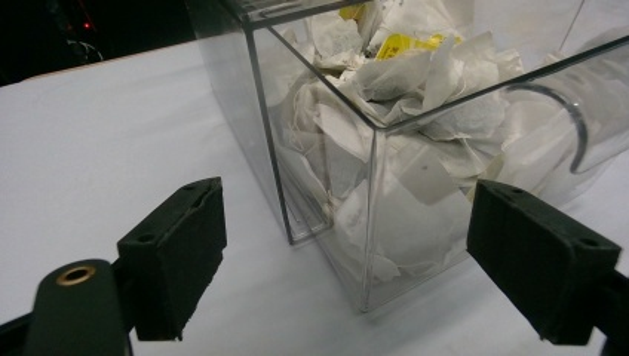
Find the distance between the point at x=319, y=292 and the point at x=301, y=325. Use a full sentence. Answer: Measured in 3D, the distance from the point at x=319, y=292 to the point at x=301, y=325 is 1.7 cm.
Need to know the nearer one: the point at x=101, y=49 or the point at x=301, y=325. Use a full sentence. Answer: In the depth comparison of the point at x=101, y=49 and the point at x=301, y=325, the closer one is the point at x=301, y=325.
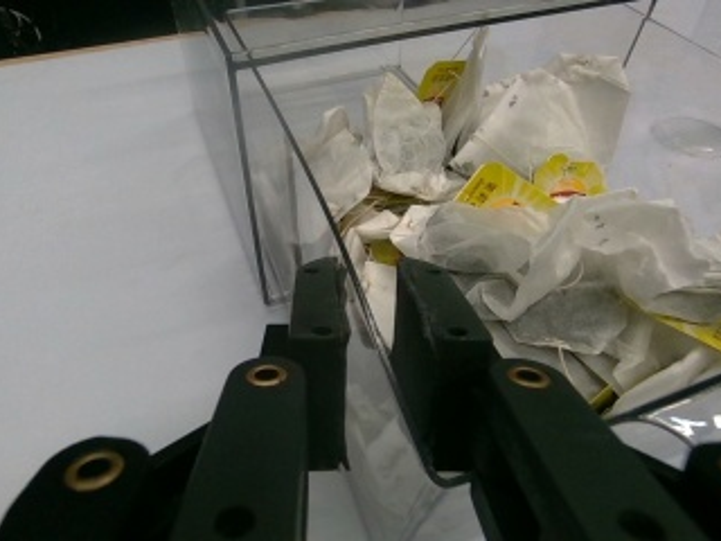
Find the distance between the point at x=59, y=361 and the point at x=201, y=316. Use a full sentence. Answer: Measured in 3D, the distance from the point at x=59, y=361 to the point at x=201, y=316 is 6.1 cm.
Need to know the nearer one: the point at x=503, y=334 or the point at x=122, y=483. Use a full sentence. Answer: In the depth comparison of the point at x=503, y=334 and the point at x=122, y=483, the closer one is the point at x=122, y=483.
